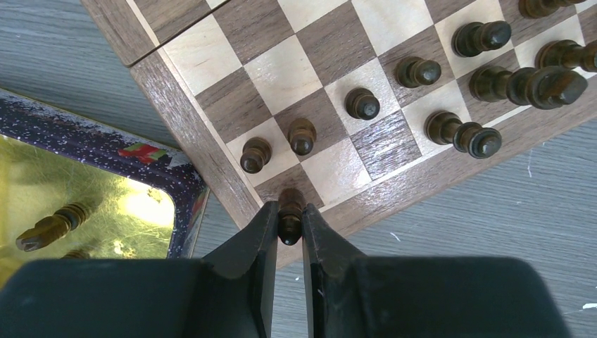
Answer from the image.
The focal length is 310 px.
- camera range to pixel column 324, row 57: 153 mm
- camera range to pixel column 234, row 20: 148 mm
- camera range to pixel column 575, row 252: 213 mm
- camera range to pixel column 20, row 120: 152 mm
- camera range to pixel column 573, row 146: 190 mm
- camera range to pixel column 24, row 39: 176 mm
